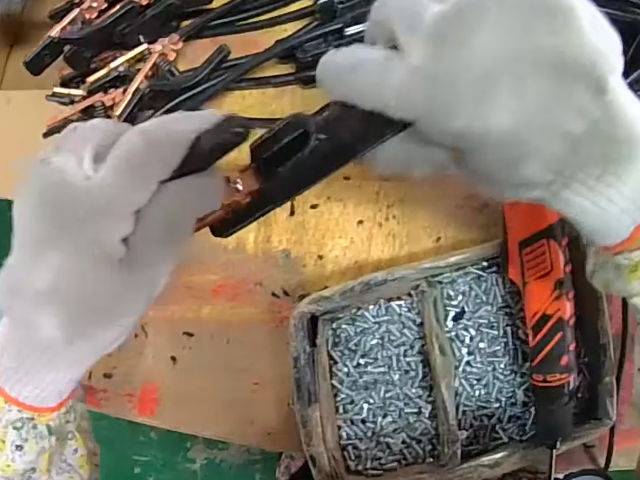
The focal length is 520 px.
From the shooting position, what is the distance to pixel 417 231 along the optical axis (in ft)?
1.481

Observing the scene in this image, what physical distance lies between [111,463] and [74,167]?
48.74 inches

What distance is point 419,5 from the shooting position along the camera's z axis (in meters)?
0.189

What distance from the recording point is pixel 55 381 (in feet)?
0.710

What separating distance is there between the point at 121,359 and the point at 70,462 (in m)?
0.208

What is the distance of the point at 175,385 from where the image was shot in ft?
1.470

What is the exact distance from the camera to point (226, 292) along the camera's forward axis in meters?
0.456

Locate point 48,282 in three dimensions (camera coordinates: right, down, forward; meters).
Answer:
(-0.111, 0.019, 0.193)

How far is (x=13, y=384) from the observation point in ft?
0.694

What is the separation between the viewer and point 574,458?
1.368 feet

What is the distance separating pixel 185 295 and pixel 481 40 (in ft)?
1.179

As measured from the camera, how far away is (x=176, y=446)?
120.7 cm

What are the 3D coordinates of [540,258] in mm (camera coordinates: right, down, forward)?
(157, 15, 343)

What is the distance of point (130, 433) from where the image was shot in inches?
48.83

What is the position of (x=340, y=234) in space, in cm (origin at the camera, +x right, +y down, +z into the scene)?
(1.8, -0.4, 45.1)
